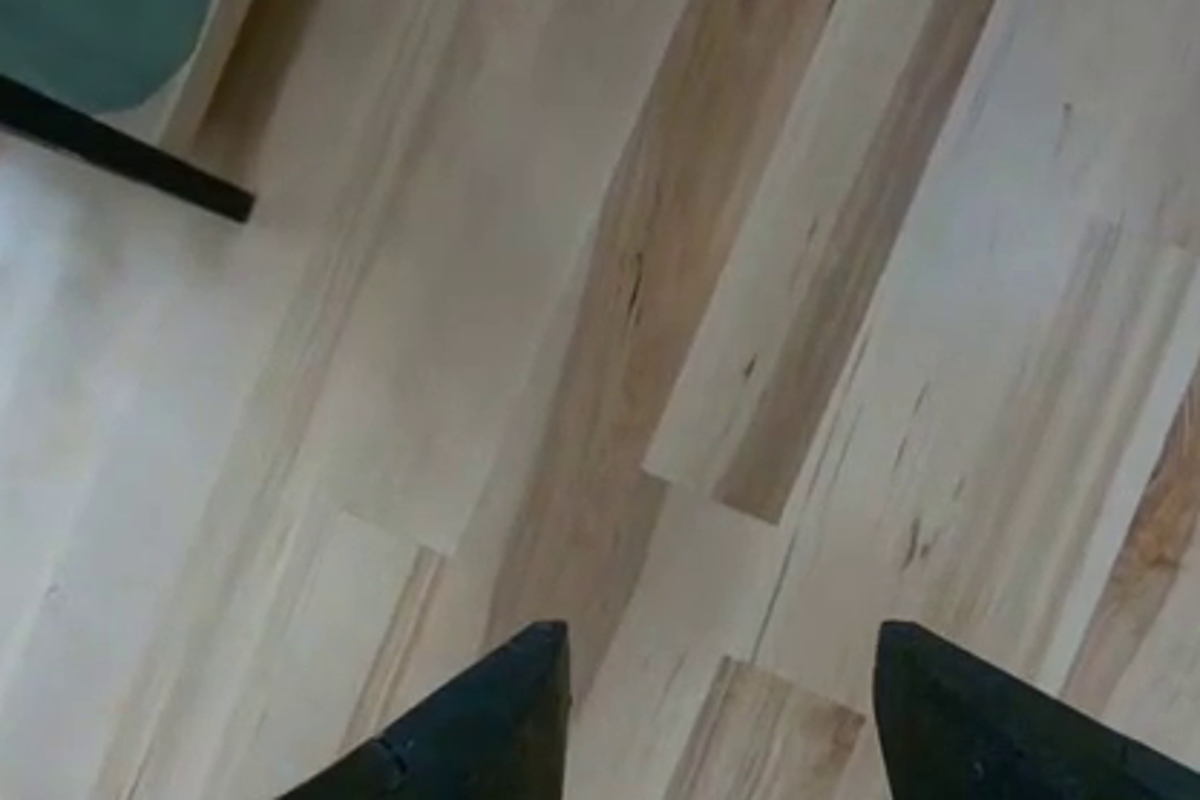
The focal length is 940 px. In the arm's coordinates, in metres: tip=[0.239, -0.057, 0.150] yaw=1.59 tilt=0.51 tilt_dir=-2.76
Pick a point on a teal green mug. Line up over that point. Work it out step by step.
Teal green mug: pixel (84, 35)
Spot straight below the gripper: (799, 637)
Gap right in the picture: about -0.175 m
Gap up in the picture: about 0.156 m
Picture right, in the arm's axes = (cos(yaw), sin(yaw)) = (cos(1.59), sin(1.59)) = (-0.019, 1.000)
Picture up, in the arm's axes = (-sin(yaw), cos(yaw)) = (-1.000, -0.019)
Move = gap right * picture right + gap up * picture up = -0.175 * (-0.019, 1.000) + 0.156 * (-1.000, -0.019) = (-0.153, -0.178) m
New position = tip + move = (0.239, -0.057) + (-0.153, -0.178) = (0.086, -0.235) m
Distance to move = sqrt((-0.153)^2 + (-0.178)^2) = 0.235 m
Lined up to begin with (within 0.02 m)? 0.235 >= 0.02, so no
